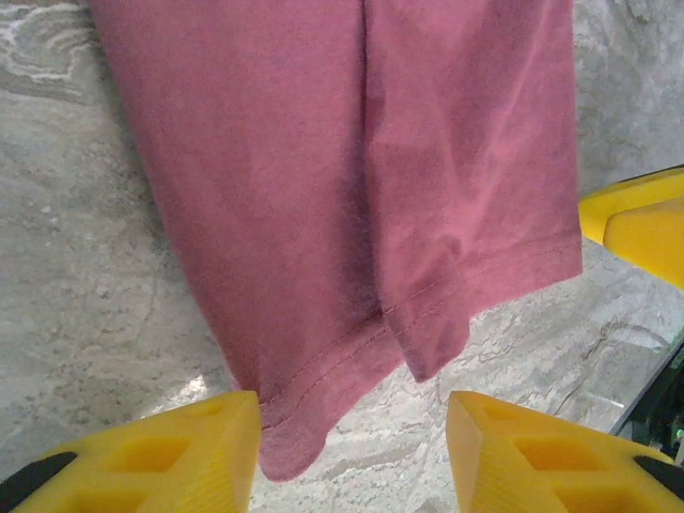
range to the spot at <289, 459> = 0.114 metres
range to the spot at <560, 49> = 0.178 metres
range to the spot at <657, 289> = 0.326 metres
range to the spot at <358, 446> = 0.144 metres
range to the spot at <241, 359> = 0.105 metres
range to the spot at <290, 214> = 0.110 metres
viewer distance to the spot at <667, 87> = 0.287 metres
